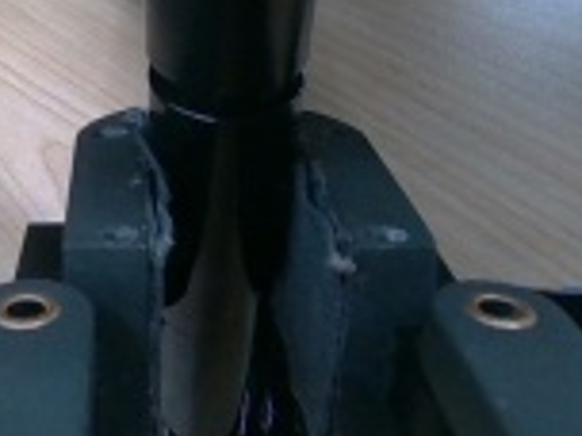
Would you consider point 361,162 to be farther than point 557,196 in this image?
No

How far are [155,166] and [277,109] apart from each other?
0.014 metres

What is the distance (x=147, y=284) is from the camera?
0.076m

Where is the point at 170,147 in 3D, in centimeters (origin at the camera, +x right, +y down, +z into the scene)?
(-1.3, -0.8, 8.9)

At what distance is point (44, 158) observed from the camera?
0.179 meters

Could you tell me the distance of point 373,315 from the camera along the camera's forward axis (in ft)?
0.263

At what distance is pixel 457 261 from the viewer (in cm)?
17.2

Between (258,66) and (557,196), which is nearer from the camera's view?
(258,66)

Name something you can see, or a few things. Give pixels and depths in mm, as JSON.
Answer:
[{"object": "thin black leg", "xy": [220, 235], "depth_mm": 92}]

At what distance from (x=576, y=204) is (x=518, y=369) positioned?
126mm

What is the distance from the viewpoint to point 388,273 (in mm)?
79

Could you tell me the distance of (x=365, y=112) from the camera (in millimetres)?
203

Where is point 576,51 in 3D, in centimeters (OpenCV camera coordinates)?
(7.2, -4.4, 22.7)

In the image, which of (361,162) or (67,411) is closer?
(67,411)

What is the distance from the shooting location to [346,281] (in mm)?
78

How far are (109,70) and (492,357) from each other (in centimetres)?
15.3

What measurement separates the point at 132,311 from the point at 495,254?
0.113 meters

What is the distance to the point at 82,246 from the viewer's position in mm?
75
